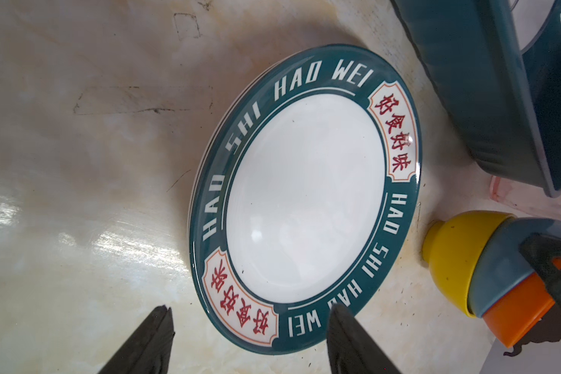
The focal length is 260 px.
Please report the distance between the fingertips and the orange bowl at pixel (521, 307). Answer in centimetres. Estimated at 26.8 cm.
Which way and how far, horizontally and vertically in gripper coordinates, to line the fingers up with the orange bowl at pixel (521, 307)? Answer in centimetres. Aligning the claw with the orange bowl at pixel (521, 307) in the gripper's own frame takes 23.4 cm to the right and 10.2 cm down.
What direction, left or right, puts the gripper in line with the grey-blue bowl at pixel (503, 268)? I'm going with right.
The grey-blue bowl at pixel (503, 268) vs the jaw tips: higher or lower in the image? The grey-blue bowl at pixel (503, 268) is higher in the image.
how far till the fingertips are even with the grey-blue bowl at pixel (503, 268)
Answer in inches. That'd be 4.1 in.
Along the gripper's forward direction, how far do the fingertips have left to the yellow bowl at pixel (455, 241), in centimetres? Looks like 14.7 cm.
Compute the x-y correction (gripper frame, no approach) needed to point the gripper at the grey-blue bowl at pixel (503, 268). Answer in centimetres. The gripper should go 23.1 cm to the right and 8.3 cm down.
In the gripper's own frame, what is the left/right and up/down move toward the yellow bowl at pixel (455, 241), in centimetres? In the tool frame, pointing the fingers straight at the yellow bowl at pixel (455, 241) calls for a shift of 22.3 cm to the right and 9.0 cm down.
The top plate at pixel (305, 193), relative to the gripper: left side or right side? Right, that's it.
